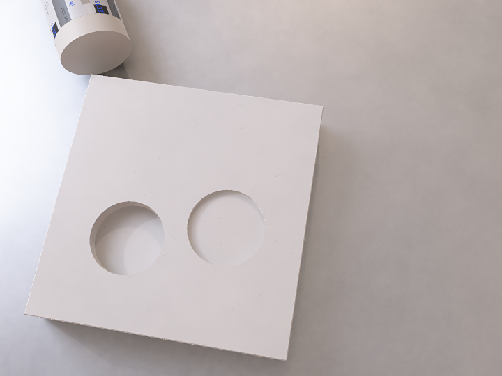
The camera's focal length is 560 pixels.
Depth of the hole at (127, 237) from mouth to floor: 1.1 centimeters
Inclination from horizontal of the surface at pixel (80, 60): 90 deg
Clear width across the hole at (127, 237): 4.8 centimeters
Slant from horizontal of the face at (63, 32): 35 deg
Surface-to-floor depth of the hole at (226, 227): 0.3 centimeters
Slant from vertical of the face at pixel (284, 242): 90 deg
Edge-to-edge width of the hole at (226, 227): 5.0 centimeters
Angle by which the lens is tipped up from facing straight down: 17 deg
